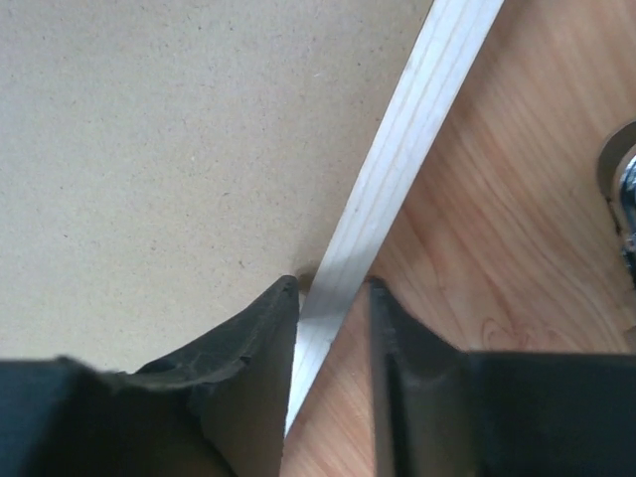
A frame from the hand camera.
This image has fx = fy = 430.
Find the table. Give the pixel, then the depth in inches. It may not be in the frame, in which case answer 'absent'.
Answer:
(505, 198), 5.1 inches
